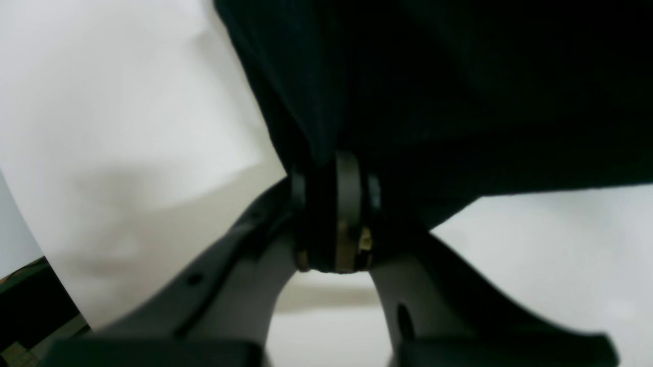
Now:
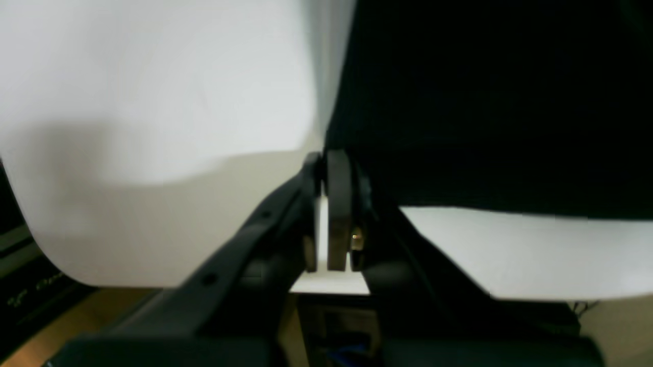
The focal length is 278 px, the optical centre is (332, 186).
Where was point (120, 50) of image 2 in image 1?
[147, 227]
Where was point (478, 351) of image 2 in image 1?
on the gripper
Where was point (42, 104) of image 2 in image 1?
[99, 266]
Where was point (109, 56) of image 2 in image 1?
[141, 232]
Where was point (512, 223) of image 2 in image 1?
hidden
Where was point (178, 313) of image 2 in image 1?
on the gripper
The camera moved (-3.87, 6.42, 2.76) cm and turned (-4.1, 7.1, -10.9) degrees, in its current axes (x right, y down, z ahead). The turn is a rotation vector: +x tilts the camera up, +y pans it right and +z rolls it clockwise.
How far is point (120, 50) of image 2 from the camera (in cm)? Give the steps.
Match in image 1: (147, 227)
Lens distortion: small
Corrected for the turn = (147, 227) rotated by (4.1, -7.1, 10.9) degrees = (90, 168)
Disparity in y = 168 - 50 = 118 px
Pixels from centre = 168 - 186 = -18 px
Depth = (focal length * move down - pixels from centre * move ahead) / disparity = (278 * 6.42 - (-18) * 2.76) / 118 = (1784.76 - (-49.68)) / 118 = 1834.44 / 118 = 15.5 cm
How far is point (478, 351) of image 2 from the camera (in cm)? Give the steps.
Match in image 1: it moves with the camera, so can't triangulate
Depth: about 4.1 cm
